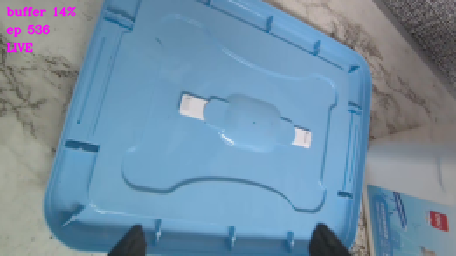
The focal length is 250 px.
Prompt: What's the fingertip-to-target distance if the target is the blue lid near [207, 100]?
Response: Something like 168 mm.

